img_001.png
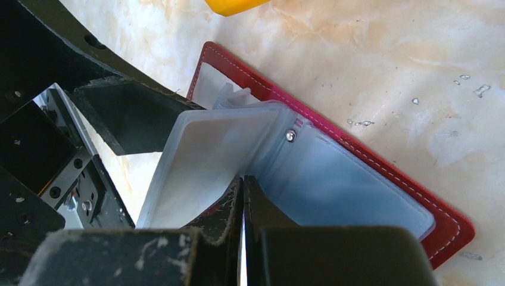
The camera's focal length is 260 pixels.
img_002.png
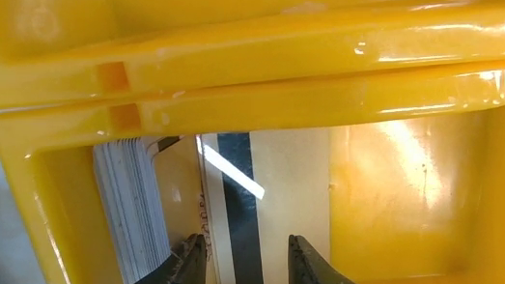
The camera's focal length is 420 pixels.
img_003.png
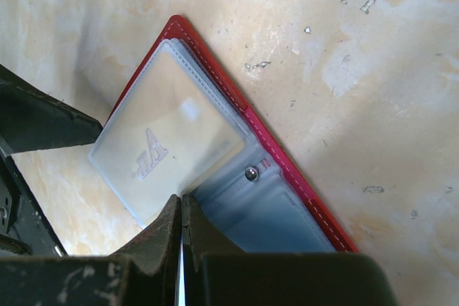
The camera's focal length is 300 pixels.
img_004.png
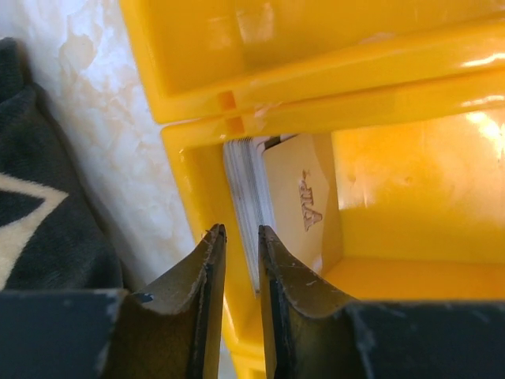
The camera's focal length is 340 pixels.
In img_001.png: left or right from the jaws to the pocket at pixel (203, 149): Left
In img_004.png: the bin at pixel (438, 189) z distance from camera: 17.3 cm
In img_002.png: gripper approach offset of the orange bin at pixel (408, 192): 3.2 cm
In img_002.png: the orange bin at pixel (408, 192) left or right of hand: Right
